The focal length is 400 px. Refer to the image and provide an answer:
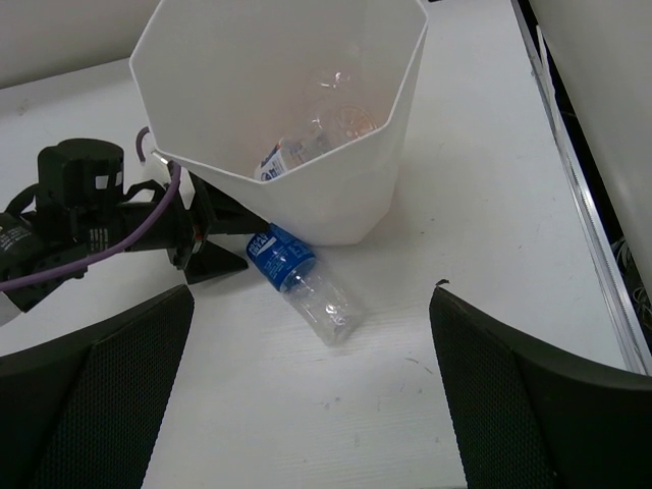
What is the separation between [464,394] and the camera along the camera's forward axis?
112mm

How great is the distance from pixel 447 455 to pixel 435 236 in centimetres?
26.0

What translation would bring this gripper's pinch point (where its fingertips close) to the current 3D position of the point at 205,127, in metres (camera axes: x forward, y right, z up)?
(0.215, -0.105, 0.129)

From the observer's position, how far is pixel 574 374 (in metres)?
0.071

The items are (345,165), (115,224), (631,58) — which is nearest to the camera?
(345,165)

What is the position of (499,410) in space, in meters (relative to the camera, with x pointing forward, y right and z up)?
(0.088, 0.039, -0.036)

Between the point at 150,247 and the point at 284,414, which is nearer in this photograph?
the point at 150,247

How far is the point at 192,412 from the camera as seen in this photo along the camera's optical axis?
518 millimetres

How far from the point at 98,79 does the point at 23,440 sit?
77.9 cm

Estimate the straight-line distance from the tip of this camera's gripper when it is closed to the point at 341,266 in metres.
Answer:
0.381

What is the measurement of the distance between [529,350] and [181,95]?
33.7 centimetres

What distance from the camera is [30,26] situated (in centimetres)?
62.2

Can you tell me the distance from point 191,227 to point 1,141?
51.4 cm

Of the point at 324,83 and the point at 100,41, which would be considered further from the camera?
the point at 100,41

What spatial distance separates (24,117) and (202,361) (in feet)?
1.815

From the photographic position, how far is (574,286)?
0.471m

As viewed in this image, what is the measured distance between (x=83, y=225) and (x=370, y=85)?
31.9 centimetres

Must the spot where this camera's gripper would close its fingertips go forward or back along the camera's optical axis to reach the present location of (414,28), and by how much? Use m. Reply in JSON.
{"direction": "forward", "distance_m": 0.134}

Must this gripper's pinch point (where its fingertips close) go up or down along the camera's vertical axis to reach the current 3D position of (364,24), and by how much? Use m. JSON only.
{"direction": "up", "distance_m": 0.221}

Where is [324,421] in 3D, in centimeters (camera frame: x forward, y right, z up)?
(48.6, -0.2, -20.9)

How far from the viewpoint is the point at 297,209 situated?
32.7cm

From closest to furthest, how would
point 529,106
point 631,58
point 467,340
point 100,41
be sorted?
point 467,340, point 631,58, point 529,106, point 100,41

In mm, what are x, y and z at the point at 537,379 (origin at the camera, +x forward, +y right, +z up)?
(73, 39, -24)

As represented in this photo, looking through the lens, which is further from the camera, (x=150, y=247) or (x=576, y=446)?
(x=150, y=247)

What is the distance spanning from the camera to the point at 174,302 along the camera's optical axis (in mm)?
134

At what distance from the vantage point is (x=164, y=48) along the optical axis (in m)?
0.320

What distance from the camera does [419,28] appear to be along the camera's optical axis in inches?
10.89
